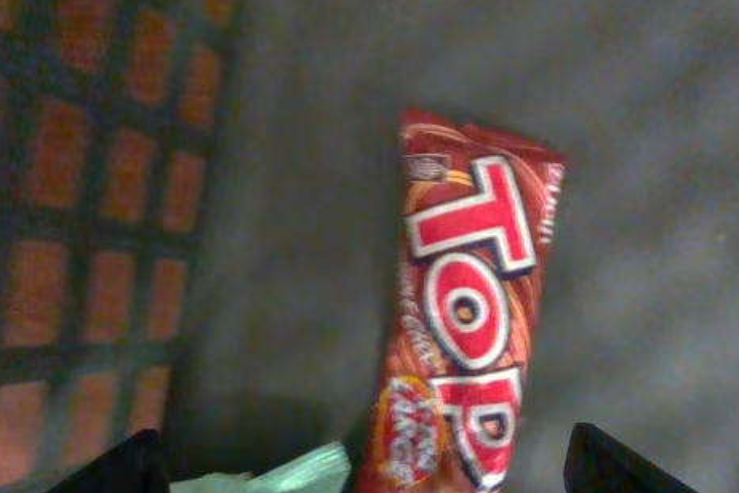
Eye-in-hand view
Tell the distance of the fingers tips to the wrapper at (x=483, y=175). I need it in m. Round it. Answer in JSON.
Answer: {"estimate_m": 0.09}
